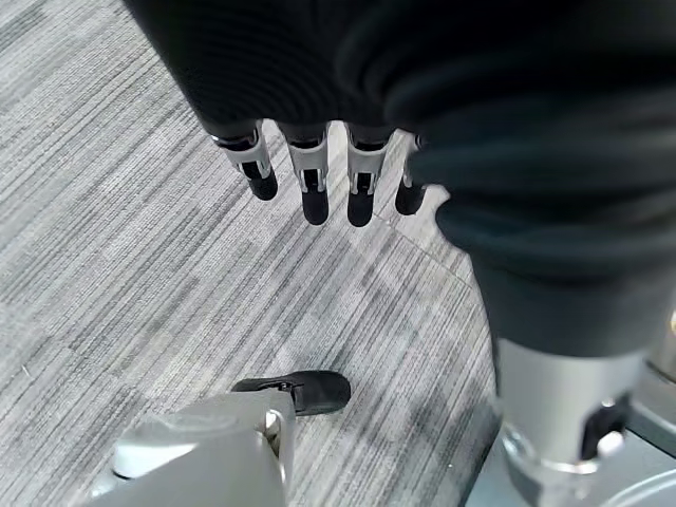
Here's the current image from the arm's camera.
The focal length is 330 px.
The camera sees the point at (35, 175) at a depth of 46cm.
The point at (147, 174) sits 50cm from the camera.
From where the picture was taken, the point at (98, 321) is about 45cm away.
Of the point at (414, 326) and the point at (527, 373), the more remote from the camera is the point at (414, 326).
